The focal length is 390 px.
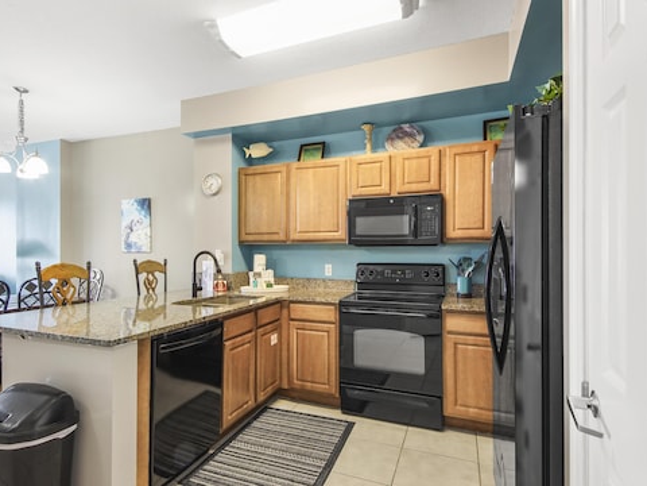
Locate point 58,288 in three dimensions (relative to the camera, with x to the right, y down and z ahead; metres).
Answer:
(-1.69, 0.29, 2.33)

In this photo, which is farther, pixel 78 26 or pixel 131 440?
pixel 78 26

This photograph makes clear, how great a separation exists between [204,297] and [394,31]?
243 cm

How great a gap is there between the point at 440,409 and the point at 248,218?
2.28 meters

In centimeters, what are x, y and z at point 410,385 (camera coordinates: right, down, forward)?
(60, 101, 282)

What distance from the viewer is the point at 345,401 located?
2.99 m

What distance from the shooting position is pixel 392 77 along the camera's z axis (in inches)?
119

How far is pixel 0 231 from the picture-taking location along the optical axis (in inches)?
220

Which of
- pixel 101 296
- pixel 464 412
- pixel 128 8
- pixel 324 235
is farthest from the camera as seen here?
pixel 101 296

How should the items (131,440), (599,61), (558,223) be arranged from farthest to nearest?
1. (131,440)
2. (558,223)
3. (599,61)

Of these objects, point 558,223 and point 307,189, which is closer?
point 558,223

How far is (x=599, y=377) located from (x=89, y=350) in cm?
183

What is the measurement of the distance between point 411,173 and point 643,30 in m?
2.43

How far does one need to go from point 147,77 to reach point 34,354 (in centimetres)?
250

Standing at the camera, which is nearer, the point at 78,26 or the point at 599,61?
the point at 599,61

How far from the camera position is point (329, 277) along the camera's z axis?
376 cm

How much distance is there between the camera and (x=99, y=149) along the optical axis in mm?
5029

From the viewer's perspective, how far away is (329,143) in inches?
149

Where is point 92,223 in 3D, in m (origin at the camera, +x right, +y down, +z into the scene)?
(-3.18, -0.27, 5.07)

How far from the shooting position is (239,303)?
9.24ft

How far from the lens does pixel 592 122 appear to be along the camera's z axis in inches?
41.9

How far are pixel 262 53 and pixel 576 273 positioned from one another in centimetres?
242

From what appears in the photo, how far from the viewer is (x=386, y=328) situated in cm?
285
